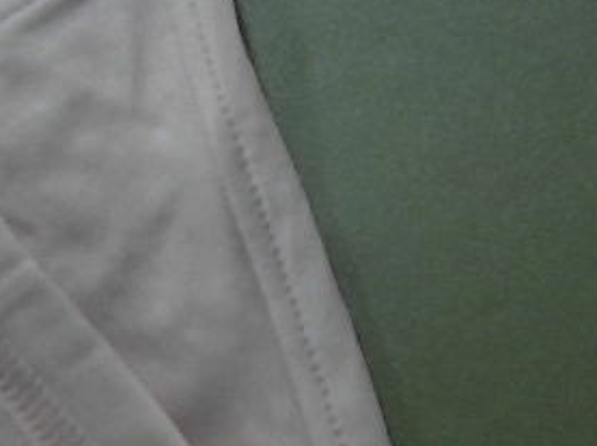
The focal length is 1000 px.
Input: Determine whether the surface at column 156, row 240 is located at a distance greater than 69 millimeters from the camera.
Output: yes
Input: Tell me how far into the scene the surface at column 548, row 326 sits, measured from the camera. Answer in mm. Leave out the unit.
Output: 148
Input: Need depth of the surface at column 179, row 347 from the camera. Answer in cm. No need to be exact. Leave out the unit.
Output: 15
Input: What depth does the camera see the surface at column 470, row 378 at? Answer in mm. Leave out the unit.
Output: 149
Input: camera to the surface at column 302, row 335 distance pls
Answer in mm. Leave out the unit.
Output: 152
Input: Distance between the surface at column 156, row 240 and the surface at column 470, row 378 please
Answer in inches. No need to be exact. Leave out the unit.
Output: 2
